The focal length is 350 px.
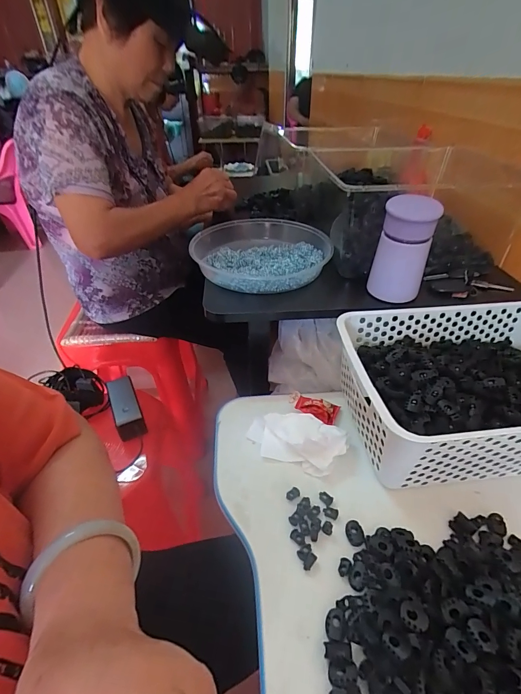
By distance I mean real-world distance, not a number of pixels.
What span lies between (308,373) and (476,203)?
0.575 metres

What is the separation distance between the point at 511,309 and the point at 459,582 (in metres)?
0.375

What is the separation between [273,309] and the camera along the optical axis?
1.646ft

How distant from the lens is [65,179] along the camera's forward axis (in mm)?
621

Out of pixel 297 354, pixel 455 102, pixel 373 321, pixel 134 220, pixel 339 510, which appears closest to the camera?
pixel 339 510

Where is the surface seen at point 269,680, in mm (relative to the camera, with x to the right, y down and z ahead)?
(7, 256, 268)

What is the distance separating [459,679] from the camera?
24.0 centimetres

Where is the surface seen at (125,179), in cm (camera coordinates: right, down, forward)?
(-29.4, -36.3, 75.9)

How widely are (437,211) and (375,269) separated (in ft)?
0.351

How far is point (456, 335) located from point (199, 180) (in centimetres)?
58.2

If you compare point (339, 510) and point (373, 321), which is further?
point (373, 321)

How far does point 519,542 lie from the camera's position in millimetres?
343

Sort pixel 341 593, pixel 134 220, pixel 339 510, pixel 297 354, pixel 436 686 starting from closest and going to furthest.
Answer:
pixel 436 686 < pixel 341 593 < pixel 339 510 < pixel 297 354 < pixel 134 220

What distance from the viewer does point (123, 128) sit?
2.601ft

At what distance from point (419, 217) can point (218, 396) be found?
3.930 ft

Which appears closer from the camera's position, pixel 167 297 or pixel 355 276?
pixel 355 276

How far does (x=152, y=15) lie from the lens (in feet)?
2.491

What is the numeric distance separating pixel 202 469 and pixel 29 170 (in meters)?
0.849

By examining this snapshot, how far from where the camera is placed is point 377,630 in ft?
0.898

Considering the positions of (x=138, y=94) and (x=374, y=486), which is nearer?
(x=374, y=486)

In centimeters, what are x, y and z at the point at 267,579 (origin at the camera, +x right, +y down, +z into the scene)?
(0.6, 21.5, 32.3)

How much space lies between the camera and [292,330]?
56.6 cm

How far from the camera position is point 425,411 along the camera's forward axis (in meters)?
0.373
